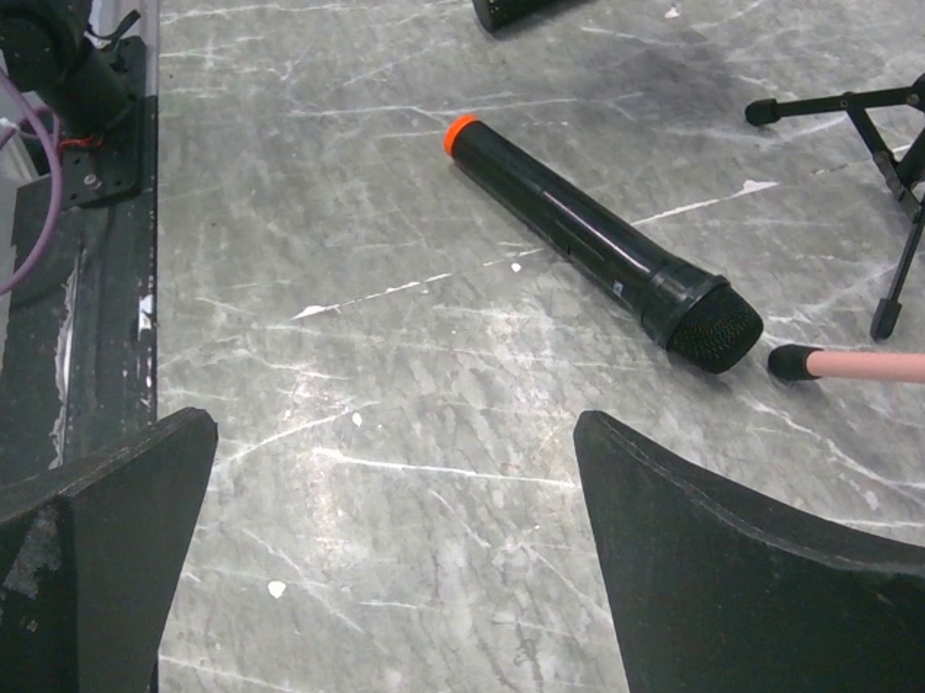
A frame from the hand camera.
| the black microphone near (695, 316) separation from fingertips | 0.238 m. |
